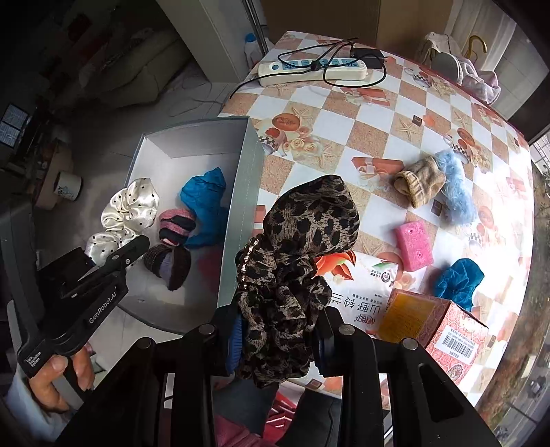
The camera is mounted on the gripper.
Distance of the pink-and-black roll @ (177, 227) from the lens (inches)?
11.7 in
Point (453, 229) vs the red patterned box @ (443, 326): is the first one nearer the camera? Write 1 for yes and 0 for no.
0
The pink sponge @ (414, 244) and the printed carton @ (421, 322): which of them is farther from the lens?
the pink sponge
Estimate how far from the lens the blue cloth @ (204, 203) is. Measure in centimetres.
32.3 cm
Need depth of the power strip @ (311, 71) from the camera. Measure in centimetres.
31.9 cm
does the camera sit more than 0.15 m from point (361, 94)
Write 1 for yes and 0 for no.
1
